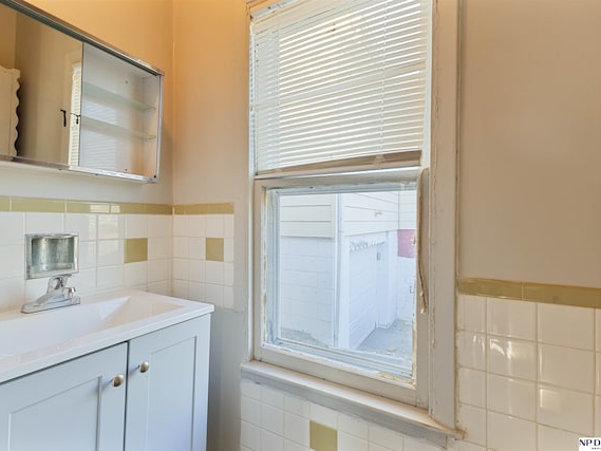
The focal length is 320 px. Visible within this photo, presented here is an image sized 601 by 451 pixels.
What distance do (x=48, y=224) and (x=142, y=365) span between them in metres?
0.63

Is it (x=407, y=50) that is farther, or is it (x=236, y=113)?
(x=236, y=113)

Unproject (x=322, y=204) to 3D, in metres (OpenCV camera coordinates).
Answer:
(0.09, -0.08, 1.27)

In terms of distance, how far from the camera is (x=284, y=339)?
4.44 feet

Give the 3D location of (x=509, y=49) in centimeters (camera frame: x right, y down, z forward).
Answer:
(56, -47, 88)

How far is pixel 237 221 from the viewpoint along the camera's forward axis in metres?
1.39

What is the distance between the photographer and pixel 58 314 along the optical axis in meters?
1.08

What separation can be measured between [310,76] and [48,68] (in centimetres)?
90

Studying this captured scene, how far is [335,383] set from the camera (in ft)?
3.86

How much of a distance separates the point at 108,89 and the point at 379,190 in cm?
113

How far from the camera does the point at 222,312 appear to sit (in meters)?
1.43

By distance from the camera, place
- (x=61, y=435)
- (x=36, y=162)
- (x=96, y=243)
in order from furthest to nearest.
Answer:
(x=96, y=243), (x=36, y=162), (x=61, y=435)

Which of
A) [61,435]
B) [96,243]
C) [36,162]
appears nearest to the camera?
[61,435]

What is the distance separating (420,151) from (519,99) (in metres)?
0.27

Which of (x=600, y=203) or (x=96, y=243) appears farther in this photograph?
(x=96, y=243)

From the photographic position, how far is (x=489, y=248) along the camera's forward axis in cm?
91

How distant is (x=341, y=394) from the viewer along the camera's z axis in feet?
3.64

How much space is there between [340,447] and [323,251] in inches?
26.7

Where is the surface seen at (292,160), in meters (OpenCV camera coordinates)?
(-0.04, -0.26, 1.30)

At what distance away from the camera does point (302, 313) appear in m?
1.31

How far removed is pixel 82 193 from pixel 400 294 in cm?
125

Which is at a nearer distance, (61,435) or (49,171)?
(61,435)

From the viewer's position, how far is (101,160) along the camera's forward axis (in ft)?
4.16
